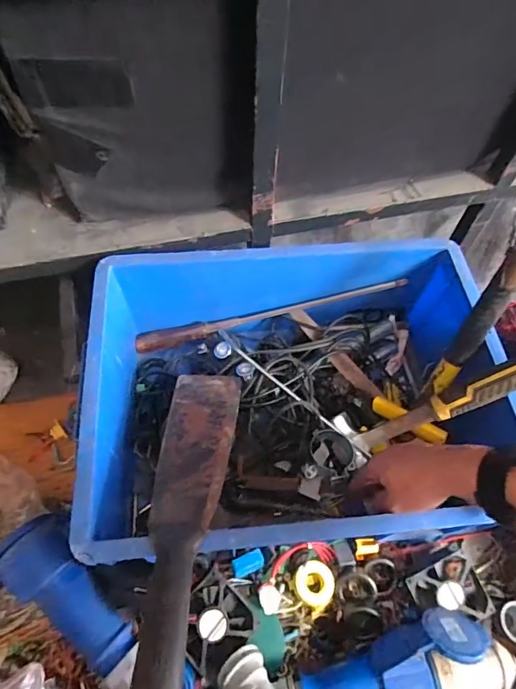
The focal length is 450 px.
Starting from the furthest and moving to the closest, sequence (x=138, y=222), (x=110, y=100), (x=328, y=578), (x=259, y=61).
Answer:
(x=138, y=222) → (x=328, y=578) → (x=110, y=100) → (x=259, y=61)

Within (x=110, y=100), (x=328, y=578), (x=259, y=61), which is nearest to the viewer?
(x=259, y=61)

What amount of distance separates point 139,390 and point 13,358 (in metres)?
0.666

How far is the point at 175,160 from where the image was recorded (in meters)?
0.556

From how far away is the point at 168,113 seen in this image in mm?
500

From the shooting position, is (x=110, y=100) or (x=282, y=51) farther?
(x=110, y=100)

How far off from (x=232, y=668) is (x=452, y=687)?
0.229 meters

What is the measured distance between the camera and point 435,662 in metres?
0.475

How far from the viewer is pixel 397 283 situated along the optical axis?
64.6 centimetres

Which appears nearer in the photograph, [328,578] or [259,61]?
[259,61]

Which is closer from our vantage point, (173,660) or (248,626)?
(173,660)

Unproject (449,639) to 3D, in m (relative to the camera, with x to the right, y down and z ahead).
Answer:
(0.202, 0.310, 0.475)

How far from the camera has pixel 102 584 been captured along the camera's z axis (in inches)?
20.04

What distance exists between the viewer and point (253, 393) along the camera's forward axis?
1.948 feet

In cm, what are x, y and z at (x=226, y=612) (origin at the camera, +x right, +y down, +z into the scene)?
(-3.6, 30.4, 51.4)

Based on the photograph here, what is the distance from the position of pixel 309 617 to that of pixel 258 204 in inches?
20.13

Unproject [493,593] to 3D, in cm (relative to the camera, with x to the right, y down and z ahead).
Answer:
(29.8, 31.5, 57.1)

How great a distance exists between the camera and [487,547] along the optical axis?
1.956 ft

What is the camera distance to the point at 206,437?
0.518 m

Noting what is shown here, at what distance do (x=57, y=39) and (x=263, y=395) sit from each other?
44.8 cm

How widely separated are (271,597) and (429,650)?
0.572 ft

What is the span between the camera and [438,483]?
40.7 centimetres

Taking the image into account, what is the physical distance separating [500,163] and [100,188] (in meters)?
0.554
